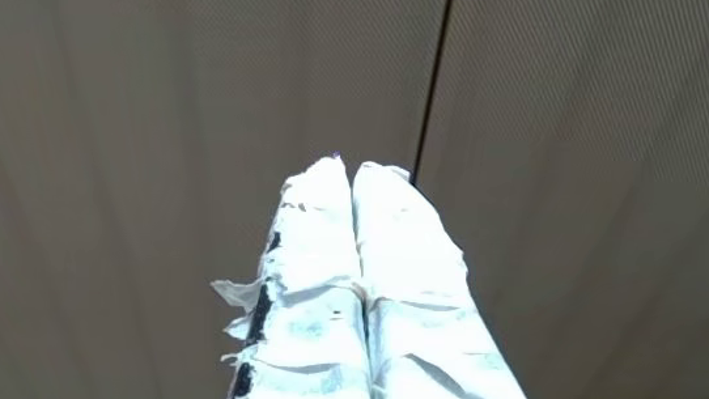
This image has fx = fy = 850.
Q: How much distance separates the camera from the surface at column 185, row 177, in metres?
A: Roughly 0.385 m from the viewpoint.
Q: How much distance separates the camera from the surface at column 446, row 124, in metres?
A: Roughly 0.365 m from the viewpoint.
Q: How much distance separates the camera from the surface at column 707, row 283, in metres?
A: Roughly 0.484 m from the viewpoint.
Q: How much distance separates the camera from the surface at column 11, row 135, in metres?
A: Roughly 0.356 m from the viewpoint.
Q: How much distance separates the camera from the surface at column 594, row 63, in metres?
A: Roughly 0.342 m from the viewpoint.
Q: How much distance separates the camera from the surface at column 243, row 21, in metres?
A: Roughly 0.313 m from the viewpoint.
